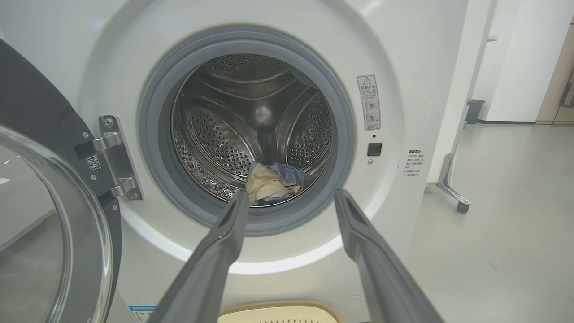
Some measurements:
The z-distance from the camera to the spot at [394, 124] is 30.4 cm.
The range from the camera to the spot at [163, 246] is 37.5 cm.
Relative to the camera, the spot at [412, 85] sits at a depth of 28.2 cm.
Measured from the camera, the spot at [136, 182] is 34.6 cm away.
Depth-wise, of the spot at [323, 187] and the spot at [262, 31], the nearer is the spot at [262, 31].
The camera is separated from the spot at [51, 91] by 22.4 cm.
